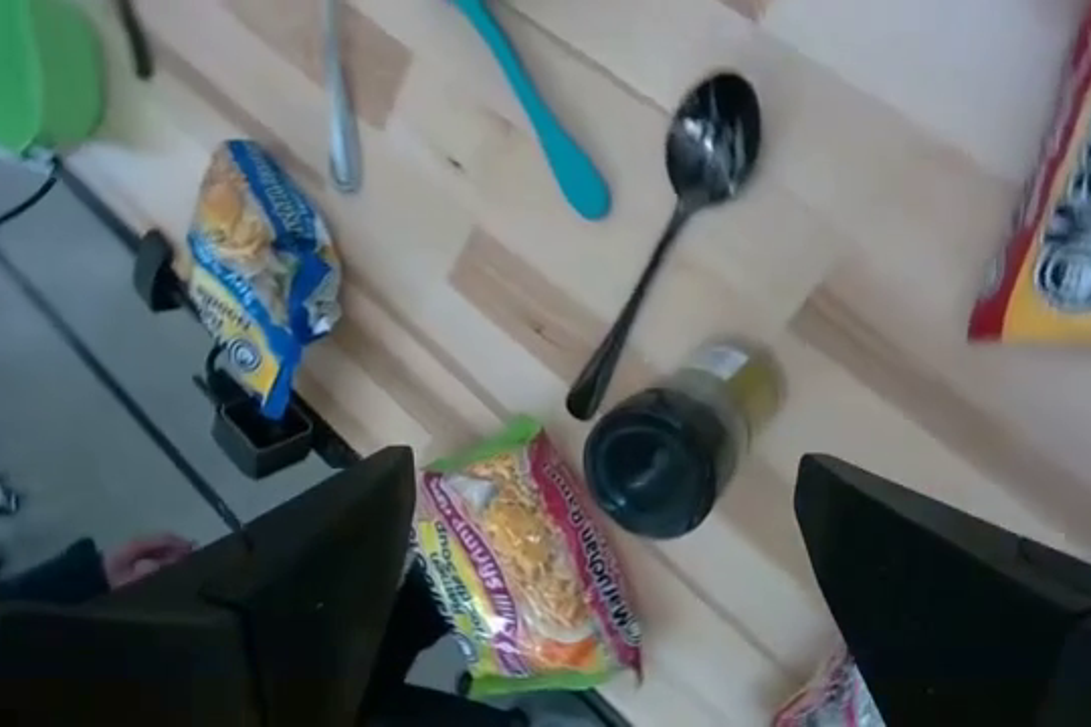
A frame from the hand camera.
Along the camera's axes, how far is it from the black lid at (653, 453) to the spoon at (716, 132) in each of left/right, up/down and forward/back? Measure in cm.
Answer:
3.2 right / 11.5 up / 4.8 forward
Quick check: is the black lid more than 1.7 cm wide? (yes/no)
Answer:
Yes
